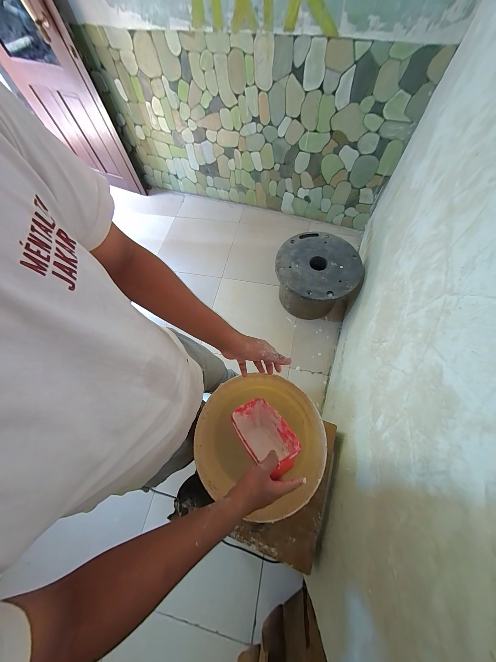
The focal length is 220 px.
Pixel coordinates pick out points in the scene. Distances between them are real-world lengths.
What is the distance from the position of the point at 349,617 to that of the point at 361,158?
2.103 m

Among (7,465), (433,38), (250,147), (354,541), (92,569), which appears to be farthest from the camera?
(250,147)

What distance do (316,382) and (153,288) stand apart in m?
1.194

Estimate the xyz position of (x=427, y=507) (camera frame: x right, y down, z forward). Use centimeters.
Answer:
(30.4, 30.0, 37.1)

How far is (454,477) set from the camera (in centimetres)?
34.0

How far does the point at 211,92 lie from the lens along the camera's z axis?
1.372 metres

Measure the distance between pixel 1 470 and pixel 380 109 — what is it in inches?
78.01

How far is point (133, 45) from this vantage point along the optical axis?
4.164 ft

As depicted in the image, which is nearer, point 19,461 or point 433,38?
point 19,461

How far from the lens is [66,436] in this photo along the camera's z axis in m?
0.192

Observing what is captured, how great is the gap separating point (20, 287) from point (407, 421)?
665mm

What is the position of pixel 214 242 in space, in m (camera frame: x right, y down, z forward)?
(-0.290, -0.771, 1.914)

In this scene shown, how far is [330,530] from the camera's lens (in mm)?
674

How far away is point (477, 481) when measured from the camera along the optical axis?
0.304 meters

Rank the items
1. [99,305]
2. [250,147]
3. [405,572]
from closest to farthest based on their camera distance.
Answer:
[99,305] < [405,572] < [250,147]

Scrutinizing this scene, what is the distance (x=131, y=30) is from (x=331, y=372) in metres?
2.254

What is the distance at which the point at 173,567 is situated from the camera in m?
0.276

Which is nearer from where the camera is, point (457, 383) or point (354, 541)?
point (457, 383)

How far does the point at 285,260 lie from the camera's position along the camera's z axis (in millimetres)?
1310

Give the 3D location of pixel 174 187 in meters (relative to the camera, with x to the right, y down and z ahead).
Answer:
(-0.708, -1.372, 2.100)

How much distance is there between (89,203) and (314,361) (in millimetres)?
1341

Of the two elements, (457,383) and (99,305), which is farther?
(457,383)

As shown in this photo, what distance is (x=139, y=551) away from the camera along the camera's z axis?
0.938 feet
